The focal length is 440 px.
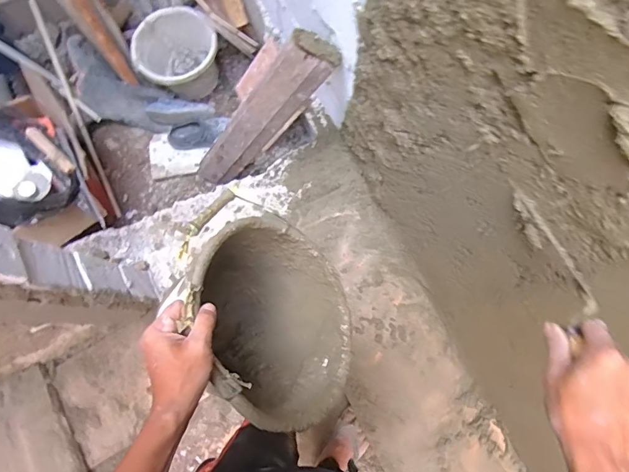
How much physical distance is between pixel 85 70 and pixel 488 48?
1535 mm

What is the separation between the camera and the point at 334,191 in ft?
4.390

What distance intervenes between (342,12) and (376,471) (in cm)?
116.6

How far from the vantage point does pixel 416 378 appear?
1217 mm

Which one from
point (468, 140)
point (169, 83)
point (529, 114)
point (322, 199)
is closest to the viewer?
point (529, 114)

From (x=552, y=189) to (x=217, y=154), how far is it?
106.1cm

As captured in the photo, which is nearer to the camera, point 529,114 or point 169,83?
point 529,114

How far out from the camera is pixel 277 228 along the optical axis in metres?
0.634

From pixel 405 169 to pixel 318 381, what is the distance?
497 millimetres

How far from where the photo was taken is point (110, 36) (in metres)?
1.390

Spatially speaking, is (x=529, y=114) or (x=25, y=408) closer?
(x=529, y=114)

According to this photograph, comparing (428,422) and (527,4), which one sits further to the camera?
(428,422)

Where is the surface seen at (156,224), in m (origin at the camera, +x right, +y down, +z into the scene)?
(-0.489, -0.035, 1.370)

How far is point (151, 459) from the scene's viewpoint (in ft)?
1.402

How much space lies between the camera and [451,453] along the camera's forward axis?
1.173 m

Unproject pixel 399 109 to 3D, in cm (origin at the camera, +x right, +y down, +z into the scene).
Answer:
(16.4, -24.2, 83.8)

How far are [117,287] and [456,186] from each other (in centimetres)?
80.1

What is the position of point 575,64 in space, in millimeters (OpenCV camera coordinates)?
(248, -163, 413)

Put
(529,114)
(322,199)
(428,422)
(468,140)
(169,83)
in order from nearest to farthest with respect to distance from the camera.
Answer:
(529,114) < (468,140) < (428,422) < (322,199) < (169,83)

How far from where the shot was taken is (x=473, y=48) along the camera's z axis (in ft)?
1.780

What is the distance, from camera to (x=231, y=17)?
160.6 centimetres

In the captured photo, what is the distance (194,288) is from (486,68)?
447 millimetres

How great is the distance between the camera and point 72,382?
1239 millimetres
